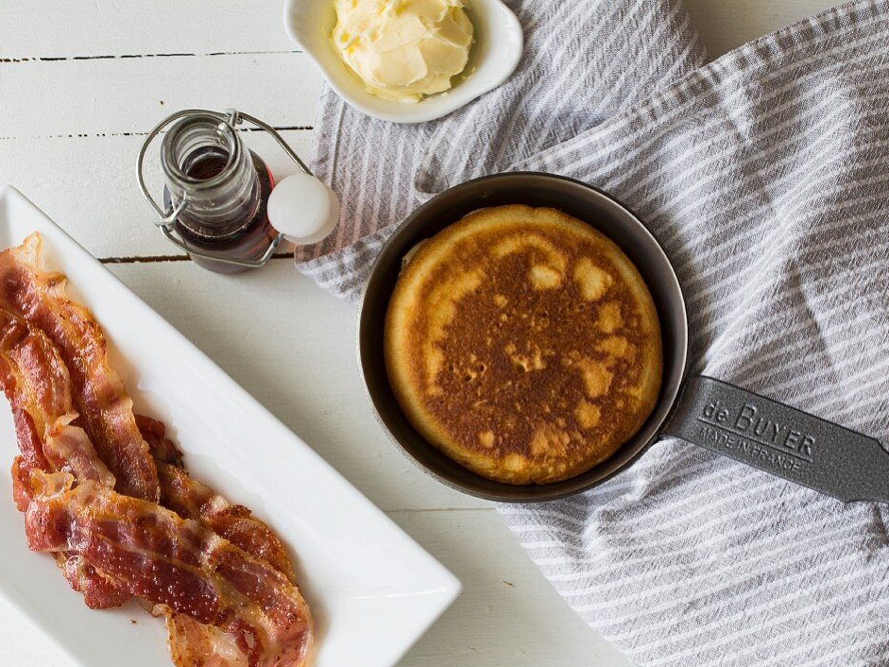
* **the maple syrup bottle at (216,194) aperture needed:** 4 centimetres
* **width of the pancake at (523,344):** 10 centimetres
